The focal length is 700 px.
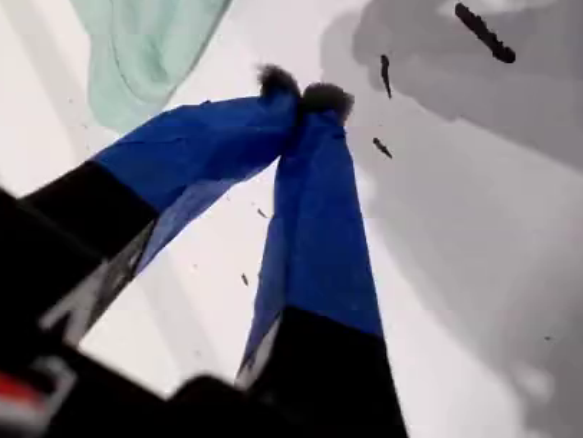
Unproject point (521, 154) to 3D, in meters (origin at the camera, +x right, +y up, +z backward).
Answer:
(0.040, 0.011, -0.123)

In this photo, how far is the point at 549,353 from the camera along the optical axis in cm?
13.4

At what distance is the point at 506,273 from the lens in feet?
0.445

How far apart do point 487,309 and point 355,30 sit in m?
0.062

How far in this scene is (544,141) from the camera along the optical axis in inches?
4.68

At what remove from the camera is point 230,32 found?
174 millimetres

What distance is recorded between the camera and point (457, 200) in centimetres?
13.8

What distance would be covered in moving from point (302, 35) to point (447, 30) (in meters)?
0.039

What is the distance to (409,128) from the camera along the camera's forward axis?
14.0cm

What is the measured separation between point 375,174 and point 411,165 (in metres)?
0.011

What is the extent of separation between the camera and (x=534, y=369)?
13.8 cm

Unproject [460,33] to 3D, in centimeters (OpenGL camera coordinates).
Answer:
(3.0, 3.3, -12.3)

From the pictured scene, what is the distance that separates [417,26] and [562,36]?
29 millimetres

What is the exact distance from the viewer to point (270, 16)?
0.161 metres

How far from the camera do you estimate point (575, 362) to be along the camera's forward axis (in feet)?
0.429

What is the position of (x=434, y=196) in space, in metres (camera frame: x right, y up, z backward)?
(0.029, 0.005, -0.142)
